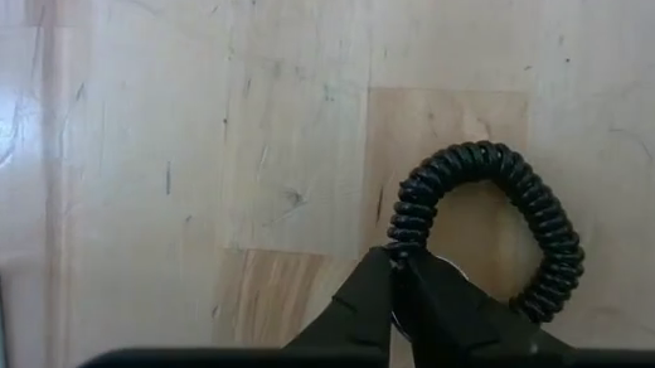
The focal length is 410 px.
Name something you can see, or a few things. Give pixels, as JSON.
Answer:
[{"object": "black coiled ring", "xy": [490, 231]}]

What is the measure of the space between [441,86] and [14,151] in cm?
13.4

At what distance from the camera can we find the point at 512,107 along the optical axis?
105mm

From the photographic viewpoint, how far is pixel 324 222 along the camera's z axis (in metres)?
0.117

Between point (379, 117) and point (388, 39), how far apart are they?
0.071ft

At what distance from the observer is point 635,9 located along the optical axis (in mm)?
98

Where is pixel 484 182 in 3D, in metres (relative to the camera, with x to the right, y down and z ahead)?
(0.042, -0.001, 0.107)

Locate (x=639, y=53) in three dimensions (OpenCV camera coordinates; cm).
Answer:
(8.0, -3.4, 9.8)

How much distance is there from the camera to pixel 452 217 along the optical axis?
0.109 metres

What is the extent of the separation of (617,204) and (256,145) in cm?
10.0

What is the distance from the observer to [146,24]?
127 millimetres

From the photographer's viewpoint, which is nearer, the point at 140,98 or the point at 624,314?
the point at 624,314

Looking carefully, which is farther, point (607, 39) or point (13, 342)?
point (13, 342)

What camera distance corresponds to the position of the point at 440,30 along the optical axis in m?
0.109

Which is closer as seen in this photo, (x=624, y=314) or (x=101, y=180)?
(x=624, y=314)

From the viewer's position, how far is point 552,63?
0.337 feet

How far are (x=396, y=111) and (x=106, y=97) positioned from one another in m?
0.088

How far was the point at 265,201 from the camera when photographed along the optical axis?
12.0 centimetres
